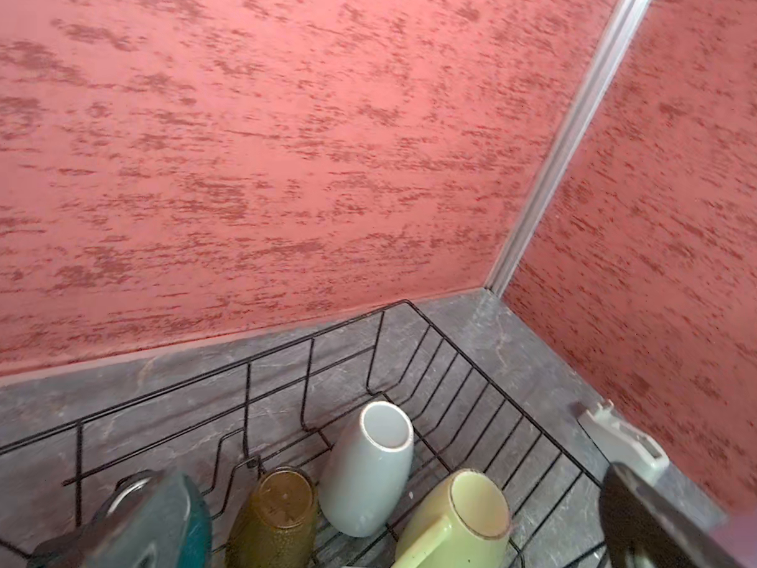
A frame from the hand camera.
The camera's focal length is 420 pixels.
1. Compute the distance between the fingertips and the cream mug at [451, 549].
Approximately 30.5 centimeters
